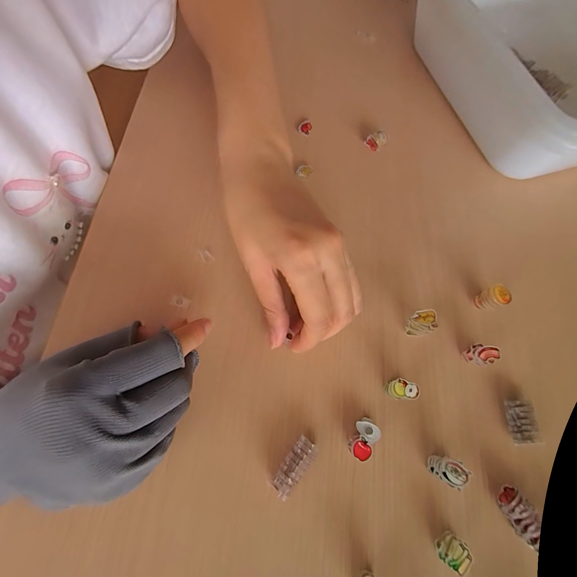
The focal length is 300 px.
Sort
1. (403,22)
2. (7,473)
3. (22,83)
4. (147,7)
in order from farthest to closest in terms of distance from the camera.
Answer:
1. (403,22)
2. (147,7)
3. (22,83)
4. (7,473)

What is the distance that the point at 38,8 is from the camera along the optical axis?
169 millimetres

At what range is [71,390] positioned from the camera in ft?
0.452

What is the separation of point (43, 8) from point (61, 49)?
0.76 inches

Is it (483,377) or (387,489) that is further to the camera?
(483,377)

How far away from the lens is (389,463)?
7.66 inches

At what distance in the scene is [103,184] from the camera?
10.17 inches

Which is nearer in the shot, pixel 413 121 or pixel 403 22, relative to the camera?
pixel 413 121

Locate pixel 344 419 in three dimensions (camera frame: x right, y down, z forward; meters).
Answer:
(0.037, 0.087, 0.203)

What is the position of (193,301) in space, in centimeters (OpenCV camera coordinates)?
(-7.2, 1.0, 22.9)

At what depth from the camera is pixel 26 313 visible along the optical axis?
0.768 ft

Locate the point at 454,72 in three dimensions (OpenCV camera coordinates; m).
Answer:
(0.146, -0.191, 0.269)

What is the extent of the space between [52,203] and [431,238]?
0.953 ft

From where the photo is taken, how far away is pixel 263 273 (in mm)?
195

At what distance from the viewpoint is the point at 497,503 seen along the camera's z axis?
18.6 cm

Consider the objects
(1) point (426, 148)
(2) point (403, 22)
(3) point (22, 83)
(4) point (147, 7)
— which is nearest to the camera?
(3) point (22, 83)

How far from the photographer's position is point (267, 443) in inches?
7.76

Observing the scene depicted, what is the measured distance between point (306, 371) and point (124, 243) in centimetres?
17.4

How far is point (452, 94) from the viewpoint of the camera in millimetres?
287

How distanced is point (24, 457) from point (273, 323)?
14.0 centimetres

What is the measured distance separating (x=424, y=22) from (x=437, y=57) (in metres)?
0.034

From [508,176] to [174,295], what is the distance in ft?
0.993

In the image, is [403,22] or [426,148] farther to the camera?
[403,22]
